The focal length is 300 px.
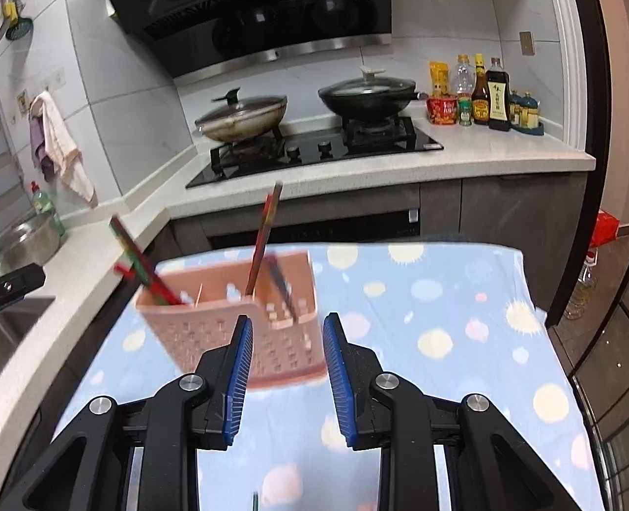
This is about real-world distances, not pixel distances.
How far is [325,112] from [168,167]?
66.1 centimetres

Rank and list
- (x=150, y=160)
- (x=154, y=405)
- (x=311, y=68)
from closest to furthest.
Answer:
(x=154, y=405), (x=150, y=160), (x=311, y=68)

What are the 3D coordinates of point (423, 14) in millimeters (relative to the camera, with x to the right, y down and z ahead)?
(469, -962, 886)

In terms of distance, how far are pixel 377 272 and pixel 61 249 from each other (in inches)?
34.50

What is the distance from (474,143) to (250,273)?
0.820 metres

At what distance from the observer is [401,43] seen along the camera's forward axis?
0.973m

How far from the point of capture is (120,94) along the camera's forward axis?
0.716m

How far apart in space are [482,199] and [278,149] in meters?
0.652

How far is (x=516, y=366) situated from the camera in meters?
0.294

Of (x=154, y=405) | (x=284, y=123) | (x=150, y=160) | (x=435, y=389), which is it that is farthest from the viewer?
(x=284, y=123)

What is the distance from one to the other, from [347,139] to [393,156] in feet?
0.690

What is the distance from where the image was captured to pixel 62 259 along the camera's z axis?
61.5 cm

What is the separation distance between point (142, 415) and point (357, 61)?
1.281 metres

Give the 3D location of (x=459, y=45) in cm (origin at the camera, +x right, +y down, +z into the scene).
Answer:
(63.1, -86.3, 94.5)

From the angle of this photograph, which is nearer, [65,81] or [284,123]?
[65,81]

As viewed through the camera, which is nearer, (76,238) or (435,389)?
(435,389)

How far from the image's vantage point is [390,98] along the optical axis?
748 millimetres

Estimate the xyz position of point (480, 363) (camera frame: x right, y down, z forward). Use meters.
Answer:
(0.202, 0.129, 0.312)

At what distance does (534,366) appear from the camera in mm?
284

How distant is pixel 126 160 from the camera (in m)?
0.771

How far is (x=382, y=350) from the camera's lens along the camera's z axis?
36.1 centimetres

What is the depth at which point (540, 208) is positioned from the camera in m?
0.730

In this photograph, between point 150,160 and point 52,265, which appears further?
point 150,160
